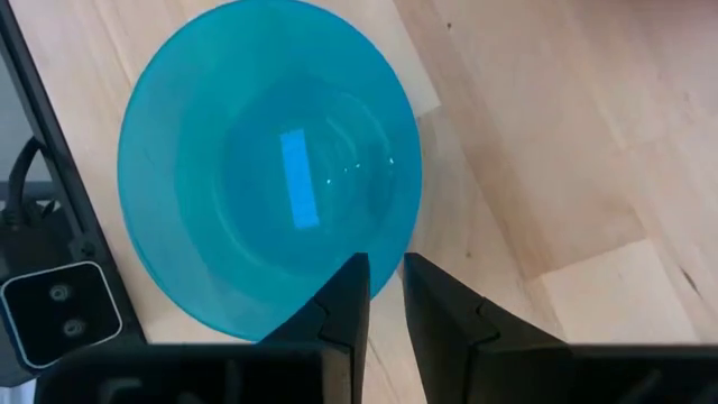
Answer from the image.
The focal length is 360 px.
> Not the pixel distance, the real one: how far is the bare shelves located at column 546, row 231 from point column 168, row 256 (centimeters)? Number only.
not in the image
> is there a bowl here
Yes or no?
yes
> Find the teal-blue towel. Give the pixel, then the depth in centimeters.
not found
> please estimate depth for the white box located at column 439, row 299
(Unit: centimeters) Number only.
not in the image
